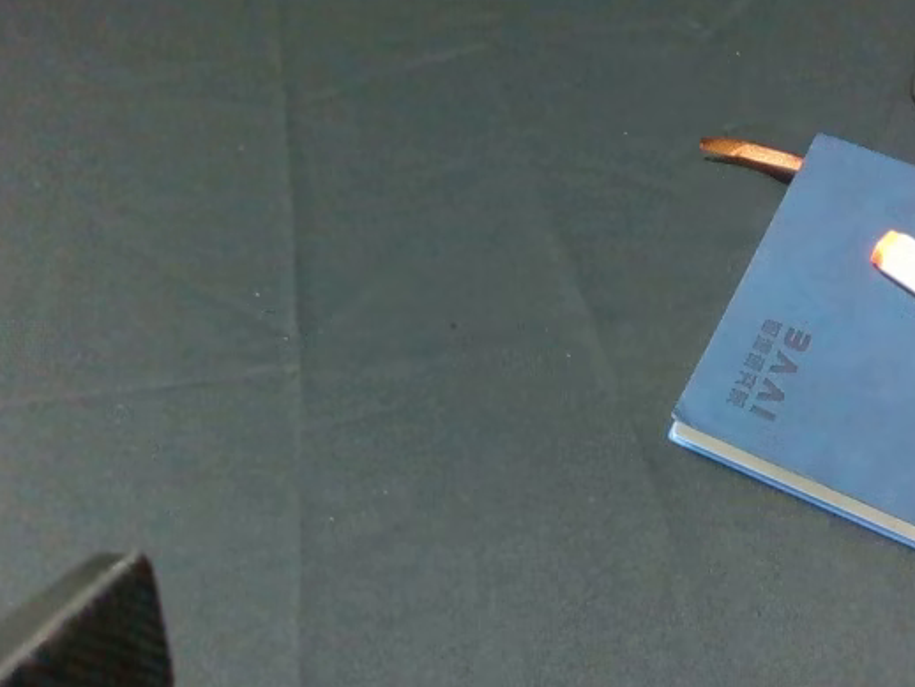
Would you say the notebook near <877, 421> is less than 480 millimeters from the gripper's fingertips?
yes
